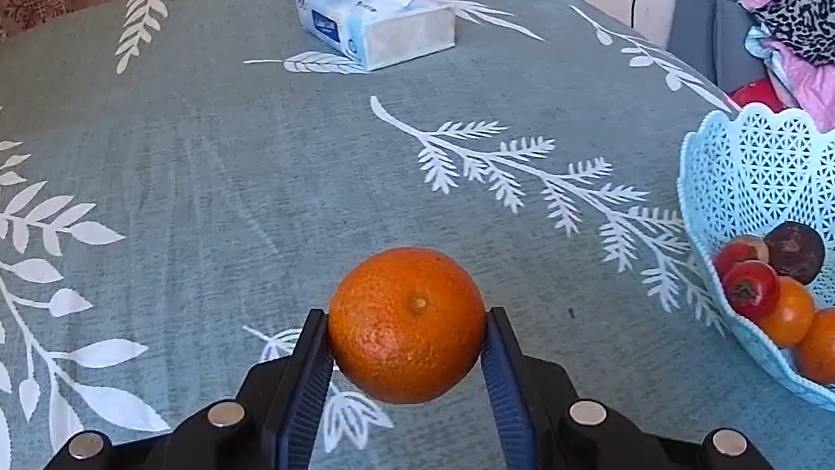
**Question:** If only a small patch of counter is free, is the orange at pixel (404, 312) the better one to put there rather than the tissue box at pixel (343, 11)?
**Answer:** yes

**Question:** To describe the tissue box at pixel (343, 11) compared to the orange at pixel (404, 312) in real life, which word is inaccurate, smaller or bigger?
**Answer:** smaller

